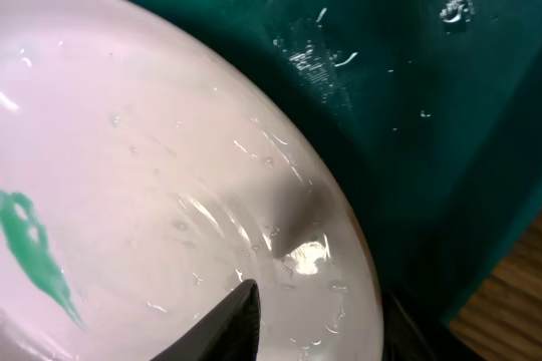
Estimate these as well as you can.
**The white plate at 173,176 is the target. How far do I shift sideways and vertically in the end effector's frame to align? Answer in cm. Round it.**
left by 5 centimetres, up by 3 centimetres

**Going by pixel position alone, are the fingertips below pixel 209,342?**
no

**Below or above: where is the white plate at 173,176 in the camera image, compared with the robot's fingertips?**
above

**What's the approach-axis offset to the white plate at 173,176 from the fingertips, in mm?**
22 millimetres

